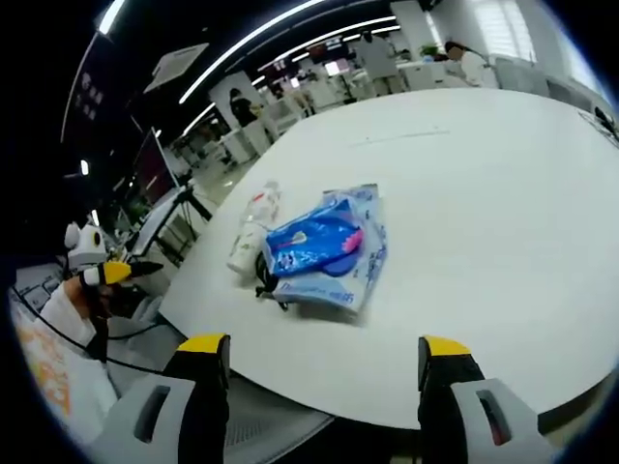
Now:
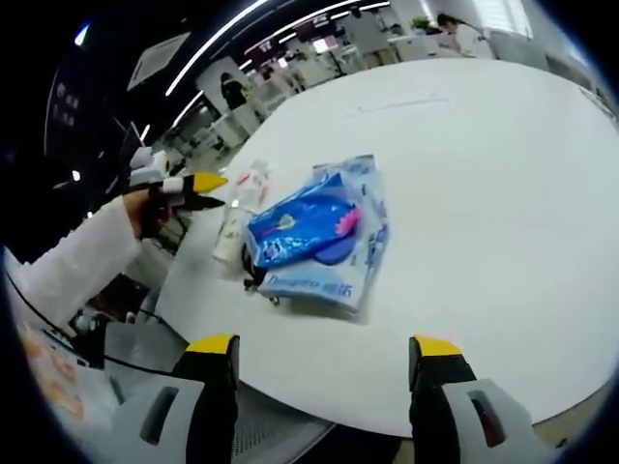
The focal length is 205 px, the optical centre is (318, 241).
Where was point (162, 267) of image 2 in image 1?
[162, 273]
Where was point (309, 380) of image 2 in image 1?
[312, 375]
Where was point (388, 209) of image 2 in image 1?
[387, 232]
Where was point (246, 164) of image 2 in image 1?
[258, 183]
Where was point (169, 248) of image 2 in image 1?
[171, 256]
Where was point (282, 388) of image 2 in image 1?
[287, 383]
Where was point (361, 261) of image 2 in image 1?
[362, 274]
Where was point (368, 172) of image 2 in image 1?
[372, 199]
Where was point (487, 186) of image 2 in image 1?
[475, 213]
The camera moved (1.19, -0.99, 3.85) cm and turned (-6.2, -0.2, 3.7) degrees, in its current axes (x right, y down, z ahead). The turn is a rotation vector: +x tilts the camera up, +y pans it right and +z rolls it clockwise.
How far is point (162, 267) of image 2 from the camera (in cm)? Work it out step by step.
Same point in image 1: (162, 273)
Lens distortion: too large to triangulate
Depth by eye ~ 134.4 cm
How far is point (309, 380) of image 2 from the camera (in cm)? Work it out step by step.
Same point in image 1: (312, 375)
Lens distortion: too large to triangulate
Depth by eye ~ 17.1 cm
